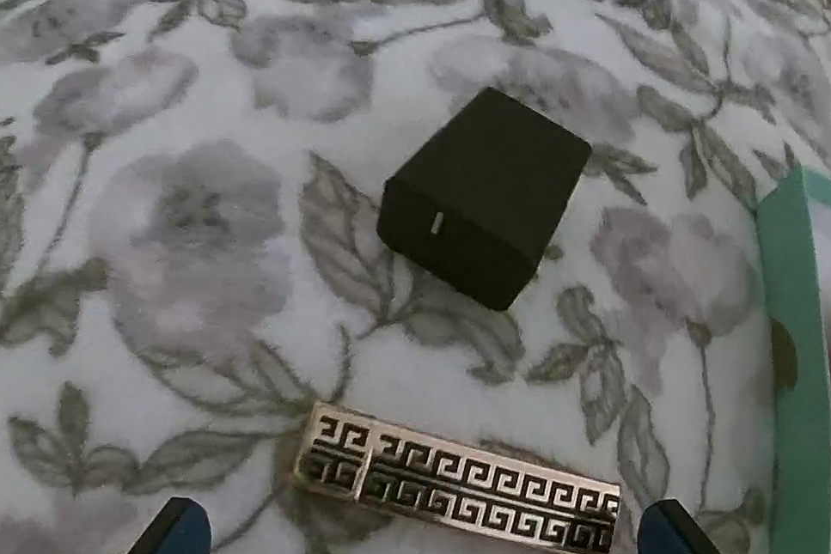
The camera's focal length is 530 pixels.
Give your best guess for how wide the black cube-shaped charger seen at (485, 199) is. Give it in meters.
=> 0.040
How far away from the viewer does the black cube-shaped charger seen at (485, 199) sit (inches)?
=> 4.9
